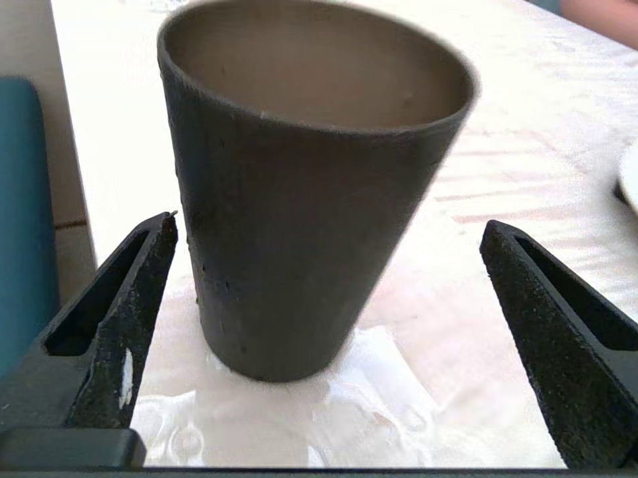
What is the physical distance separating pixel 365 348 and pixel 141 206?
0.441 ft

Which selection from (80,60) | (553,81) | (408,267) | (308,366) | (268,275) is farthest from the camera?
(553,81)

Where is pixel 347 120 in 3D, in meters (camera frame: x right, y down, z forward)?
(0.009, -0.041, 0.148)

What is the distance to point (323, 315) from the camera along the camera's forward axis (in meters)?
0.136

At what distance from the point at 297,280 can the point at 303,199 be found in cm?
3.0

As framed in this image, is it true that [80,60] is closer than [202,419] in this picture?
No

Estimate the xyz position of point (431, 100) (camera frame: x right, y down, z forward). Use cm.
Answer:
(3.3, -4.0, 12.8)

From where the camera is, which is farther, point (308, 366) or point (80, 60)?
point (80, 60)

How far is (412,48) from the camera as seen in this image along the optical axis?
13.1 cm

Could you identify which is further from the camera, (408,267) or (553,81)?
(553,81)

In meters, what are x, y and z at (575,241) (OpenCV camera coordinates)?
(0.152, 0.002, 0.265)

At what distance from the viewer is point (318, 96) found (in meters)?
0.149

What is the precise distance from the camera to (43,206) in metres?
0.620

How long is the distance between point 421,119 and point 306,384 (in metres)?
0.104

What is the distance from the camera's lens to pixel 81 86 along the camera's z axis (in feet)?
0.985

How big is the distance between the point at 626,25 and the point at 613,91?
2.898 feet

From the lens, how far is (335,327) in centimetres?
14.6

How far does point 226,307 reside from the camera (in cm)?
13.7

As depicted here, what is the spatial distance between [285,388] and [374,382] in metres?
0.036

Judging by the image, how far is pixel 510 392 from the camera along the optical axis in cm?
18.0

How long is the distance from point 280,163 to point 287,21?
0.069 metres

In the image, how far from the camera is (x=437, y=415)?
166mm

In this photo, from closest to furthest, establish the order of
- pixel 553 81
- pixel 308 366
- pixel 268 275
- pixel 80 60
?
1. pixel 268 275
2. pixel 308 366
3. pixel 80 60
4. pixel 553 81
